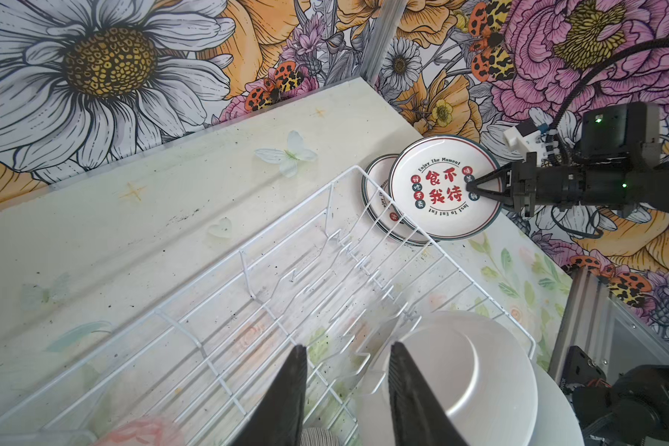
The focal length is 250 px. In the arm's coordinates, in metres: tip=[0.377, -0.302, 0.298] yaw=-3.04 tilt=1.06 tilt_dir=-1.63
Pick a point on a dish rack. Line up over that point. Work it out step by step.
Dish rack: pixel (322, 284)
Where the gripper would land: (287, 382)
Gap right in the picture: about 0.039 m
Gap up in the picture: about 0.123 m
Picture right, in the arm's axes = (cos(yaw), sin(yaw)) = (cos(-3.04), sin(-3.04)) = (-0.995, -0.101)
Picture up, in the arm's axes = (-sin(yaw), cos(yaw)) = (0.101, -0.995)
Move = gap right * picture right + gap up * picture up = 0.039 * (-0.995, -0.101) + 0.123 * (0.101, -0.995) = (-0.026, -0.126) m
Goal = tip + move = (0.377, -0.302) + (-0.026, -0.126) = (0.351, -0.428) m
Length of the move = sqrt((-0.026)^2 + (-0.126)^2) = 0.129 m
Lined up before moving (within 0.02 m)? 0.129 >= 0.02, so no
